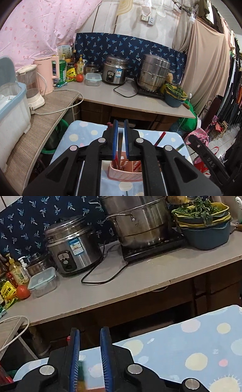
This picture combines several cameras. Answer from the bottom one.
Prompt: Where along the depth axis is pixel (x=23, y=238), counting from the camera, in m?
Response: 1.075 m

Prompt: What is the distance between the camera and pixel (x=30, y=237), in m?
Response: 1.076 m

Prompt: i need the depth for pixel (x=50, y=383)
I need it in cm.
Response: 6.7 cm

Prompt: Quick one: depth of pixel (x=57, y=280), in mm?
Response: 926 mm

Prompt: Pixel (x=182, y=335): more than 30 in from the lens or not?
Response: No

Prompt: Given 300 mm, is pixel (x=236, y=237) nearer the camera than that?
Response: No

